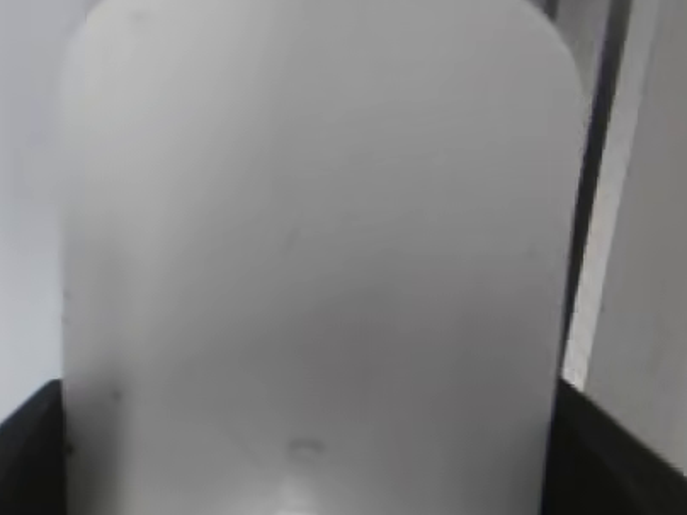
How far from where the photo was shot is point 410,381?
0.346 ft

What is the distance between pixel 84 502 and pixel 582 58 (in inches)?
4.09

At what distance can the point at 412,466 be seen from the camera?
0.107m

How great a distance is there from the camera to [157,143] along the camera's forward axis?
0.100 meters

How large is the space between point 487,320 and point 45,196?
0.306 feet

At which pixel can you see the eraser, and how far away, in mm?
(303, 301), 103 mm

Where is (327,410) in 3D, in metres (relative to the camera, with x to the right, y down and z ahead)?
(-0.002, 0.019, 0.106)

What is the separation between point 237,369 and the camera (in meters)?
0.104

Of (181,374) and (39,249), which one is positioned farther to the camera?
(39,249)

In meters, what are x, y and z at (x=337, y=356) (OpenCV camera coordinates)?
(-0.001, 0.012, 0.105)

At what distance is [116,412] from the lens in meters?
0.105

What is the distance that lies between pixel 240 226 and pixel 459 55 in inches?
1.32

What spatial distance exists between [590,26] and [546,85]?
0.045 m

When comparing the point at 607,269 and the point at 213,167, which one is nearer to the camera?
the point at 213,167

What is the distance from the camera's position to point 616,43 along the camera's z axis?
0.468 feet

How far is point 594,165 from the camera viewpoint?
0.147 m

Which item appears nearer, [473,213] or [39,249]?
[473,213]

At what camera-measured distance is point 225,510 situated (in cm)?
10.8
